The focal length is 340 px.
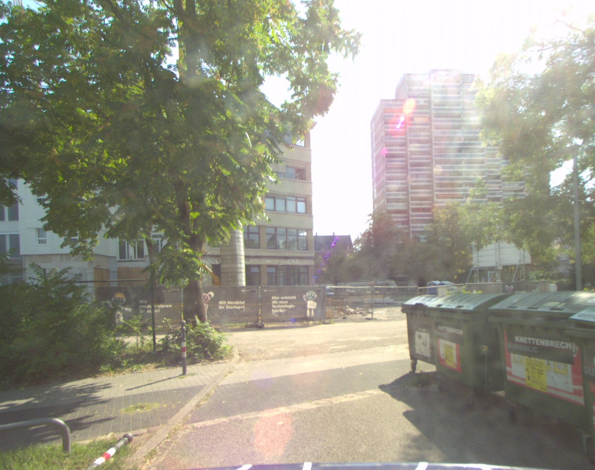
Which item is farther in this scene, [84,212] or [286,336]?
[286,336]

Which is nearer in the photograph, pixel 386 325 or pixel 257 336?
pixel 257 336

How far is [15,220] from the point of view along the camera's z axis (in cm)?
4002

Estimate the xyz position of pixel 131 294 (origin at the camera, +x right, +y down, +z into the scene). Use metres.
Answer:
(-7.19, 2.63, 14.87)

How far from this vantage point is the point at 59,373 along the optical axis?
6.00 metres

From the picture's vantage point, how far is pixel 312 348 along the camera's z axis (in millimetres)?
10010

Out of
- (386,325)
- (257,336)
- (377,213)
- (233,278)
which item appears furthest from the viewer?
(377,213)

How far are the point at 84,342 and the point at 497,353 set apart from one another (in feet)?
23.7

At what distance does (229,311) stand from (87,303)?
8.52m

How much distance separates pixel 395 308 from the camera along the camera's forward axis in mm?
27637

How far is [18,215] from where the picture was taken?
40.3 metres

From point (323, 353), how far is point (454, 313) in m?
5.43

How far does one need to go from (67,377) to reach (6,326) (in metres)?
1.35

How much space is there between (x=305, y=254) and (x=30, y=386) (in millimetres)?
33601

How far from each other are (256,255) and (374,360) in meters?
29.2

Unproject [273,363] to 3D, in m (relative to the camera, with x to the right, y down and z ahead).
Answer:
(-0.58, 3.12, 7.94)

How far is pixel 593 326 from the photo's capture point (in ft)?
7.83

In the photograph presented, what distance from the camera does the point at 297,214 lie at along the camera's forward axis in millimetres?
39443

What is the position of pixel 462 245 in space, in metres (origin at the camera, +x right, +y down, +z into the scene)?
(17.89, 1.20, 36.66)

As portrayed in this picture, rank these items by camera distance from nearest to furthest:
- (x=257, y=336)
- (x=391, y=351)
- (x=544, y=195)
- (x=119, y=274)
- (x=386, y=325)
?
(x=391, y=351)
(x=544, y=195)
(x=257, y=336)
(x=386, y=325)
(x=119, y=274)

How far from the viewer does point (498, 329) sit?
3.59 meters

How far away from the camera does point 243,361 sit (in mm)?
8112

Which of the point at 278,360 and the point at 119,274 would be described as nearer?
the point at 278,360
